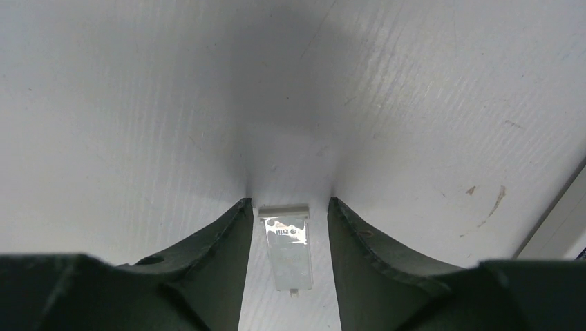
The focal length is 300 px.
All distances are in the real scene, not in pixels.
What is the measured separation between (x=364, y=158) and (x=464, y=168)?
4.9cm

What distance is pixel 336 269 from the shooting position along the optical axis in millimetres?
121

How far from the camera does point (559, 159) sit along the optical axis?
0.139 meters

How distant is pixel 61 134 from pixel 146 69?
0.056 m

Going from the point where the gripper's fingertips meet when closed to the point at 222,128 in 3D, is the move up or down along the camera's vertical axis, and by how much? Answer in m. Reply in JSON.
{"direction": "up", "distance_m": 0.036}

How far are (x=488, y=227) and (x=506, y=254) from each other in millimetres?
26

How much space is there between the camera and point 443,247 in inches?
6.63

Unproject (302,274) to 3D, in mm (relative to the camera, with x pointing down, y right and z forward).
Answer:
(65, 6, 182)

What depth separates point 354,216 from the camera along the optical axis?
0.114 m

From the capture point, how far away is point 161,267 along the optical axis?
0.064 metres

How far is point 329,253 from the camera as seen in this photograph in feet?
0.566

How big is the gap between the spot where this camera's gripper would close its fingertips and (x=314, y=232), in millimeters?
27

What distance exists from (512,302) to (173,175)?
144 mm

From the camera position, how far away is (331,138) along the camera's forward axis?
137 mm

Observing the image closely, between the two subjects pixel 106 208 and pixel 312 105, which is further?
pixel 106 208

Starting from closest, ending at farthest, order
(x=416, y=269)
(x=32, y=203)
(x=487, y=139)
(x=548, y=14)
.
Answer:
(x=416, y=269) < (x=548, y=14) < (x=487, y=139) < (x=32, y=203)

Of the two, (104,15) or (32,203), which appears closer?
(104,15)

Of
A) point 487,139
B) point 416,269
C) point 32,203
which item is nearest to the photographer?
point 416,269

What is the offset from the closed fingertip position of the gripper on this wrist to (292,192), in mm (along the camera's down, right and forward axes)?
(-6, 1, 2)

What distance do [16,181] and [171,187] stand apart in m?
0.081

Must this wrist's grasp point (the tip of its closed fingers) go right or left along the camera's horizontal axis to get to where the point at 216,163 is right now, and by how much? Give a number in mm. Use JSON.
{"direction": "left", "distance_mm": 36}

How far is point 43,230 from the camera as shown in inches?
6.64

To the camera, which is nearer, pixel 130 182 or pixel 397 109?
pixel 397 109

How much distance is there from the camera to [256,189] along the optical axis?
0.496ft

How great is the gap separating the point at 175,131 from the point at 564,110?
17.1 cm

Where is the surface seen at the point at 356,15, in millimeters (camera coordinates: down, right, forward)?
(-57, 24, 111)

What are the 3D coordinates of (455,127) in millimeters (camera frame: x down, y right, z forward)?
(-18, 72, 132)
